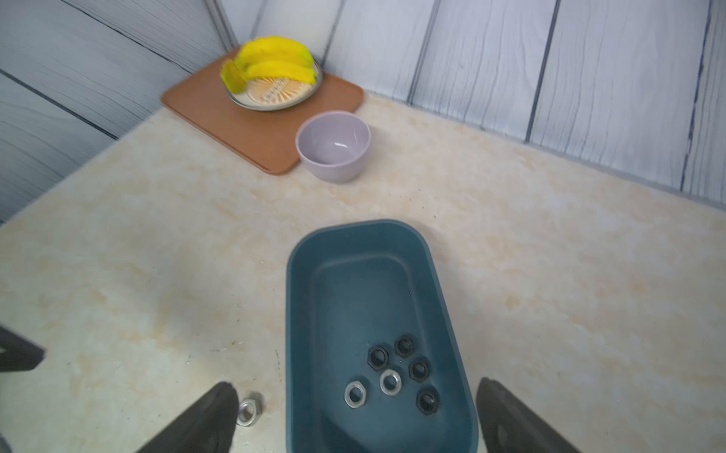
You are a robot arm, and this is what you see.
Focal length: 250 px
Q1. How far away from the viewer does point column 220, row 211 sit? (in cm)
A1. 40.7 centimetres.

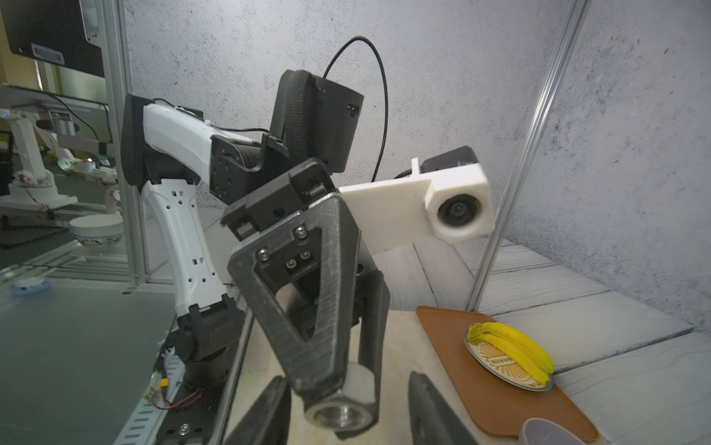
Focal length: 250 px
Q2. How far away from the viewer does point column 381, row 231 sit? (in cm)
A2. 14.8 centimetres.

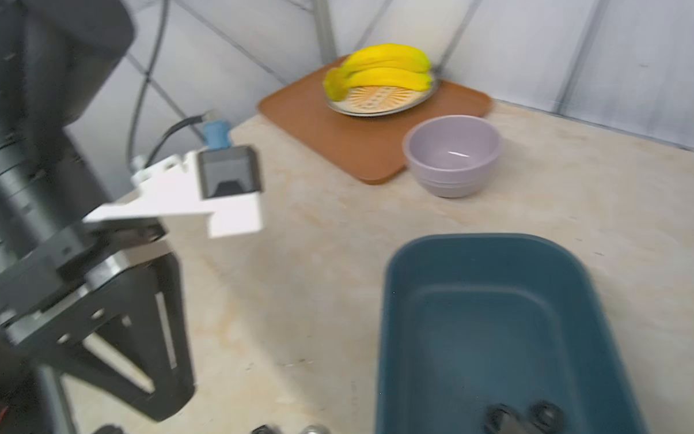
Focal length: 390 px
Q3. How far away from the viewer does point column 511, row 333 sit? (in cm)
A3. 36.1 centimetres.

